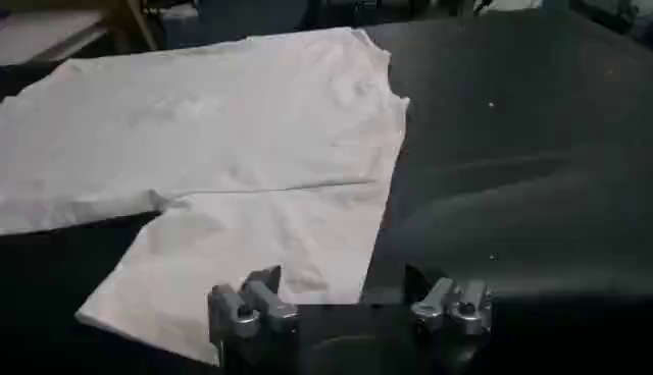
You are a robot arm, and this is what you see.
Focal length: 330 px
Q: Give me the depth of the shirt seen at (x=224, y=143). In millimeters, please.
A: 378 mm
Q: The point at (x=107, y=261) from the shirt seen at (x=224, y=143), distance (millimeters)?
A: 168 mm
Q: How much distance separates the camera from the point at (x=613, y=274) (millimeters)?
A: 215 mm
